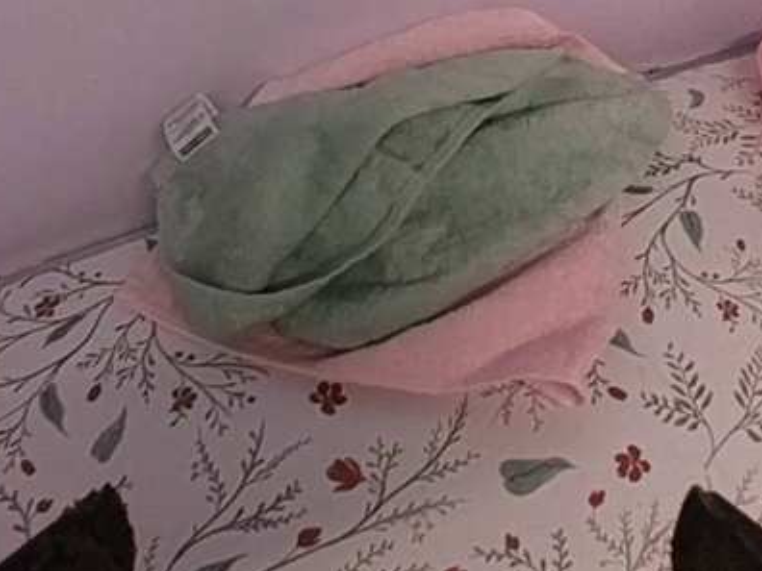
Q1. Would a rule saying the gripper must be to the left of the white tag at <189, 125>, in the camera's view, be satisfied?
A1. no

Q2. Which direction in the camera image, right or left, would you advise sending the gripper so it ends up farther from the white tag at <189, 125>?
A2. right

